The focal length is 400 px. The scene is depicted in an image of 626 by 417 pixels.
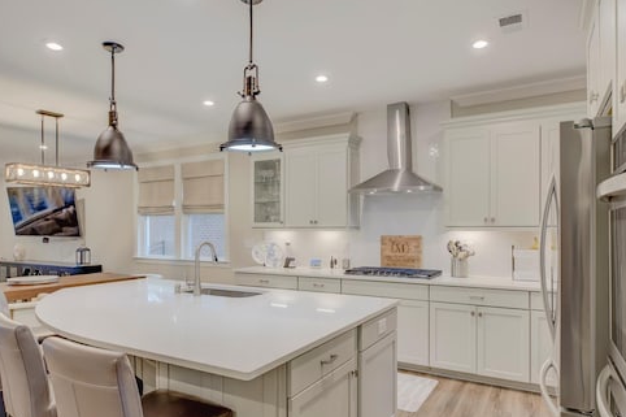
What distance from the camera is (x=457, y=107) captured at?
4.16 m

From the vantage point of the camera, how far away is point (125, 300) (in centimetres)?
267

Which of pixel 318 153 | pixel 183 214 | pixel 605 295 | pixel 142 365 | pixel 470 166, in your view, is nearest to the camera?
pixel 605 295

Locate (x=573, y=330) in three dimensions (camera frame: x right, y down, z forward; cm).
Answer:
(91, 43, 136)

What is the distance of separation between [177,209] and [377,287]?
3555 millimetres

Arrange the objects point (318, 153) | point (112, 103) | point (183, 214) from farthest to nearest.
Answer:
point (183, 214) > point (318, 153) > point (112, 103)

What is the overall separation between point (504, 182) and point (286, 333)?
276cm

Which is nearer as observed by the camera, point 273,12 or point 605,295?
point 605,295

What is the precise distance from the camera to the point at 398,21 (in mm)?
2646

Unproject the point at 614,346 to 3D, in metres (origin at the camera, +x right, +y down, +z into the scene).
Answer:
(0.95, 0.43, 1.22)

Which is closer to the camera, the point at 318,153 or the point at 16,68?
the point at 16,68

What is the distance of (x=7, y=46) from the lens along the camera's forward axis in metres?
3.05

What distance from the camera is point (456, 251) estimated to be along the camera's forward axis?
4.02m

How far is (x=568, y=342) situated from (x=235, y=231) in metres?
4.71

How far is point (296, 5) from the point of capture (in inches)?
97.9

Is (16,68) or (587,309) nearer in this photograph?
(587,309)

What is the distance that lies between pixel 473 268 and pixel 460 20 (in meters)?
2.40

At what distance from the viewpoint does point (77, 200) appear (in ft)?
25.3

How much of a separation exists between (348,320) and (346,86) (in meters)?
2.54

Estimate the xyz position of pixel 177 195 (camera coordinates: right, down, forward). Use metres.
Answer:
(-2.03, -0.18, 6.14)

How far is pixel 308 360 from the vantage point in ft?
5.46

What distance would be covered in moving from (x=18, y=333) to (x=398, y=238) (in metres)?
3.54

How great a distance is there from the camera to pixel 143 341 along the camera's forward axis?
1.68 metres
